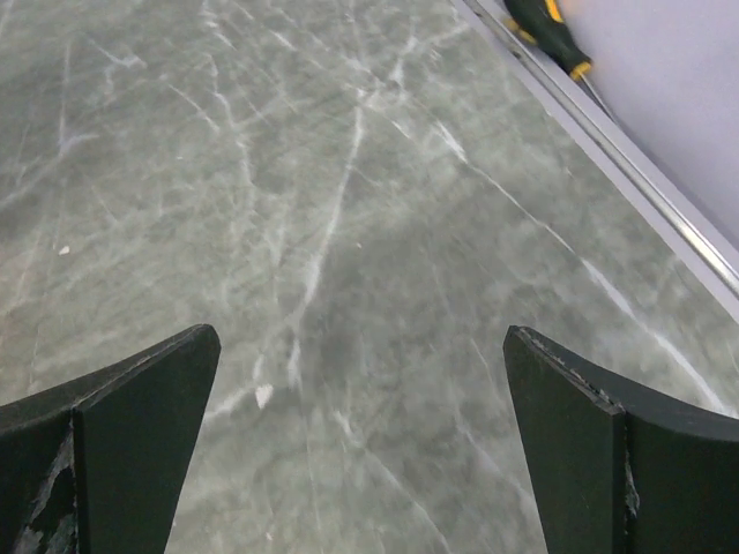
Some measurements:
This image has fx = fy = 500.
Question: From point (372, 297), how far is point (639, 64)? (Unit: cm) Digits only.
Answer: 20.5

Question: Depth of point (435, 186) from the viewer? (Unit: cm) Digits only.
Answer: 25.7

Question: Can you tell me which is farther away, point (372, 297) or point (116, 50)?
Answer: point (116, 50)

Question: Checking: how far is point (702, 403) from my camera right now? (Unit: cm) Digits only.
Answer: 19.6

